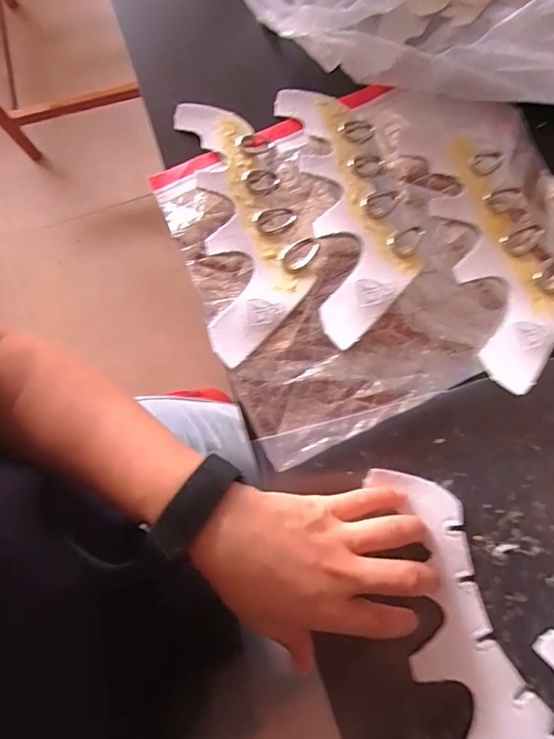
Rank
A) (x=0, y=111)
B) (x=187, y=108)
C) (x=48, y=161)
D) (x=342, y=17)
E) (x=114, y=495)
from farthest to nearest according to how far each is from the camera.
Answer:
(x=48, y=161) → (x=0, y=111) → (x=187, y=108) → (x=342, y=17) → (x=114, y=495)

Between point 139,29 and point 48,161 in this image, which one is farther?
point 48,161

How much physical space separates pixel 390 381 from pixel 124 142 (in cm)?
110.3

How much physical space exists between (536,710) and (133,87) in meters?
1.209

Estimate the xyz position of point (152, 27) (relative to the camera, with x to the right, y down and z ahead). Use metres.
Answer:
(-0.214, -0.593, 0.747)

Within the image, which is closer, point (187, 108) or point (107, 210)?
point (187, 108)

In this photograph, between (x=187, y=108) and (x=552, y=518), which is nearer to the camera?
(x=552, y=518)

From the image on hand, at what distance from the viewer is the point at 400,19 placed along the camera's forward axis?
335mm

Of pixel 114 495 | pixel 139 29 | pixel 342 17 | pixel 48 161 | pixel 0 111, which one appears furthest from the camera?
pixel 48 161

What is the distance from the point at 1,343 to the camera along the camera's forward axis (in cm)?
28.6

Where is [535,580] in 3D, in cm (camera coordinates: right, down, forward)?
(17.4, 13.9, 32.5)

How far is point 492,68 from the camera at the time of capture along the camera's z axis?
1.004ft

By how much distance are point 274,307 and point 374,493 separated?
147 millimetres

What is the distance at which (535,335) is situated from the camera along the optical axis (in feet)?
1.096

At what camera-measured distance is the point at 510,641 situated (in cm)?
31.9

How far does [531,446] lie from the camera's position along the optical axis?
1.095 ft

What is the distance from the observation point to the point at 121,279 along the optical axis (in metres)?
1.146

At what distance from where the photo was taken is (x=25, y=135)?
42.63 inches

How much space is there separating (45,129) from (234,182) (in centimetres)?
100.0

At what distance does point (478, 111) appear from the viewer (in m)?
0.353

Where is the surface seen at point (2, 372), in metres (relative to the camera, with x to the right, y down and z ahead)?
(-0.164, 0.000, 0.282)

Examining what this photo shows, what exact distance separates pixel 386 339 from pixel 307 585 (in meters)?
0.175

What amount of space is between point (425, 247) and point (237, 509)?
0.235 metres
